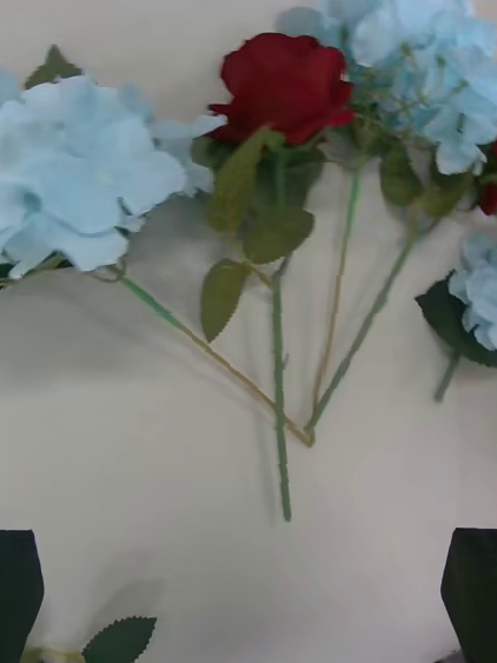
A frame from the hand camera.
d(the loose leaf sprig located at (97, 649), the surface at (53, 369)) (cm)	17.0
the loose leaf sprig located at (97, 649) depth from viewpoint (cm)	27.9
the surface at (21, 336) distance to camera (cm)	26.5
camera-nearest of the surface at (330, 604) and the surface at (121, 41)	surface at (121, 41)
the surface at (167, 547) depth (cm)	30.5
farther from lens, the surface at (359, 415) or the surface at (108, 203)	surface at (359, 415)
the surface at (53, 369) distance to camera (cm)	27.2
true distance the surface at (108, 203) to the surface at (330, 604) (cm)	33.4
